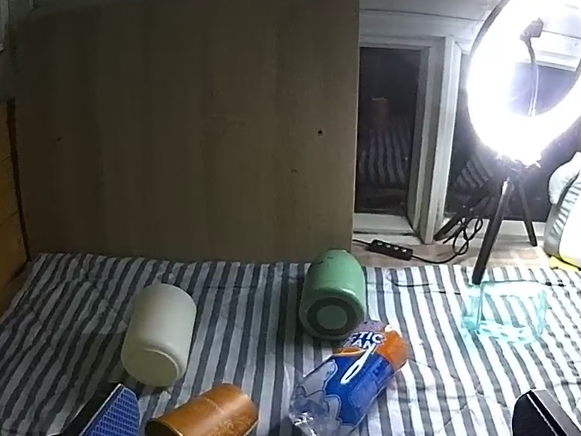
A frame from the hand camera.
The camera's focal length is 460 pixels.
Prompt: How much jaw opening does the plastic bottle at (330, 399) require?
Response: 2 inches.

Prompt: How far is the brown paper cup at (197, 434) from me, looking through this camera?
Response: 13 inches.

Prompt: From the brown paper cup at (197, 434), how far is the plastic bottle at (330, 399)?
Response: 5 inches.

